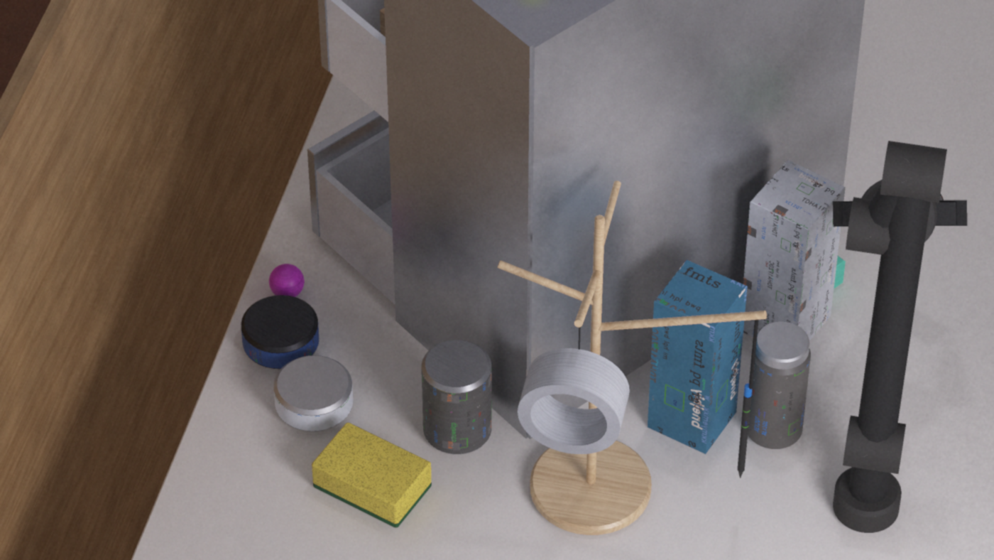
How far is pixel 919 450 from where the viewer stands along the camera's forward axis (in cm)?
342.2

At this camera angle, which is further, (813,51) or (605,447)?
(813,51)

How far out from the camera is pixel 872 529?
131.44 inches

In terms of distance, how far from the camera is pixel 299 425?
11.257 ft

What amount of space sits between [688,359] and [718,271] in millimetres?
198

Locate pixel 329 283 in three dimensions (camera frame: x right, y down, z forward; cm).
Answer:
(-18.9, 0.4, 358.6)

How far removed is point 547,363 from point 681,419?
0.353m

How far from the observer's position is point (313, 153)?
3.526 meters

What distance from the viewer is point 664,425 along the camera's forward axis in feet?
11.232

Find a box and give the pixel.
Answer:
(696, 358)

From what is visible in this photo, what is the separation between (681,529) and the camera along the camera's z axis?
10.994 ft

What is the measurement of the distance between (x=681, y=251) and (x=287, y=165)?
3.477ft

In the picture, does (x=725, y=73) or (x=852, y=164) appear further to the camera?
(x=852, y=164)

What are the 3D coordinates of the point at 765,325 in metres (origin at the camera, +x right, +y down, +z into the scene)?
(0.281, 0.048, 3.347)

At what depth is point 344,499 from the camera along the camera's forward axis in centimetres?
337.0

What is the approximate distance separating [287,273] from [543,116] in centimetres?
55.8

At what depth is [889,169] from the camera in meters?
3.095
